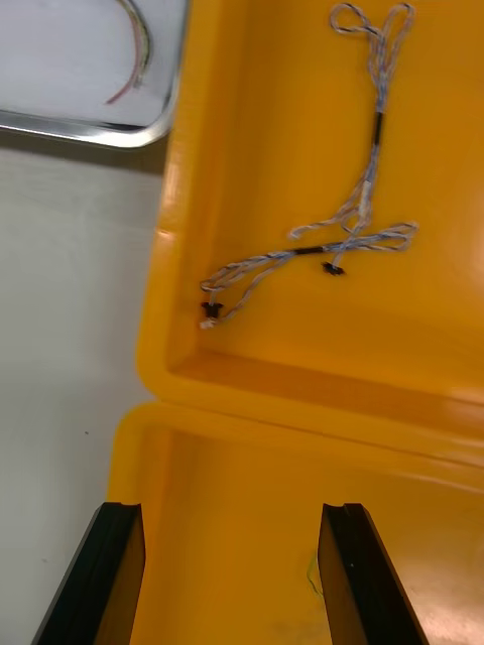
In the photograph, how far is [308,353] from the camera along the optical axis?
0.895 ft

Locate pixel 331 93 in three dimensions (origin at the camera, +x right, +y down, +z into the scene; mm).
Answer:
(63, -147, 253)

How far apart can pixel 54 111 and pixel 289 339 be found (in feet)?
0.75

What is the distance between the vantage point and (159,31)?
26.5 cm

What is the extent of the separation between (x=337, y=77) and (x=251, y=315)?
0.536 feet

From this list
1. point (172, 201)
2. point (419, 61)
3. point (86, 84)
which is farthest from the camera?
point (86, 84)

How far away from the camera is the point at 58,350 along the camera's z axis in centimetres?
29.1

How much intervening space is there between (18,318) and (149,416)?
0.466 feet

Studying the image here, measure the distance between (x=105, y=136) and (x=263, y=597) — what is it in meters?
0.35

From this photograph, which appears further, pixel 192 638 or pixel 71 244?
pixel 192 638

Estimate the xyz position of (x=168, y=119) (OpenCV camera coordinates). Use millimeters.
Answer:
(-44, -138, 269)

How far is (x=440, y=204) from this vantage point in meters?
0.25

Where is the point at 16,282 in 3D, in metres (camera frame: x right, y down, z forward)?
(-0.158, -0.029, 0.289)

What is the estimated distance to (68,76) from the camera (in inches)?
10.78

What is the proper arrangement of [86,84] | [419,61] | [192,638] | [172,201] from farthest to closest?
[192,638]
[86,84]
[419,61]
[172,201]

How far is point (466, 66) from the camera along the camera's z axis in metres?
0.24

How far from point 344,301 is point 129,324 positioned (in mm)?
150

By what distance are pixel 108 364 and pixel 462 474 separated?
23.2 cm

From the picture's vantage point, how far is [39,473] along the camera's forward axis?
0.30m

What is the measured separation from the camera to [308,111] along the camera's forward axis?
25.6cm

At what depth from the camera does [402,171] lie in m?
0.25

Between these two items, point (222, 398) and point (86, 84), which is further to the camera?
point (86, 84)
